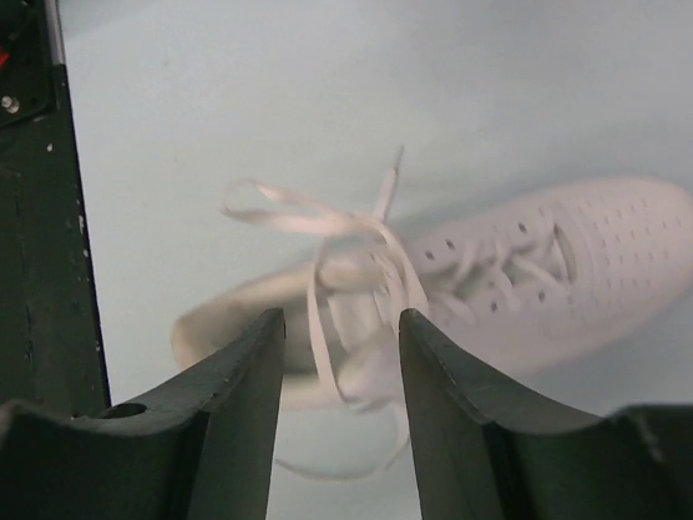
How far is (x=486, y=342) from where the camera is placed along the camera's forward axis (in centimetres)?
24.6

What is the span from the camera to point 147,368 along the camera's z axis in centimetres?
36.7

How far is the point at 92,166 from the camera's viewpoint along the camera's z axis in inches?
15.93

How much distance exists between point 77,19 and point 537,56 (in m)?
0.39

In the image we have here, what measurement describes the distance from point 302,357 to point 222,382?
217mm

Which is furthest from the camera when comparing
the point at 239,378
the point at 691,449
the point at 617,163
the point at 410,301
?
the point at 617,163

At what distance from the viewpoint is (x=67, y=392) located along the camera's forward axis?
1.241ft

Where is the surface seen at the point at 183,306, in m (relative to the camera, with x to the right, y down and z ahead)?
(-0.123, 0.035, 0.366)

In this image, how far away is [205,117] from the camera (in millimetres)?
383

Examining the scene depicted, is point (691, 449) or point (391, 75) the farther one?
point (391, 75)

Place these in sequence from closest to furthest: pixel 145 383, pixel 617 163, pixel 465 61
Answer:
pixel 617 163 < pixel 465 61 < pixel 145 383

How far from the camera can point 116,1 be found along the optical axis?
422 millimetres

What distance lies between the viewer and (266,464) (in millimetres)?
111

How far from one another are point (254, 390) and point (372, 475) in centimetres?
24.8

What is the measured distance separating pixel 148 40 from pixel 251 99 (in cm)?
11.6

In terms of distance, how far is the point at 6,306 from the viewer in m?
0.40

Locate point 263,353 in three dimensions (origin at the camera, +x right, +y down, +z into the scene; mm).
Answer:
(-19, 21, 109)

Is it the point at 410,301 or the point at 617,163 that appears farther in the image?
the point at 617,163

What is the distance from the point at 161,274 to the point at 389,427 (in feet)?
0.67

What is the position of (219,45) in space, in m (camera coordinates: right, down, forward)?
(-0.101, -0.172, 0.389)

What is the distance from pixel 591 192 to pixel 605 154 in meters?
0.07

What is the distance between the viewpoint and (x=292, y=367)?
30.2 centimetres
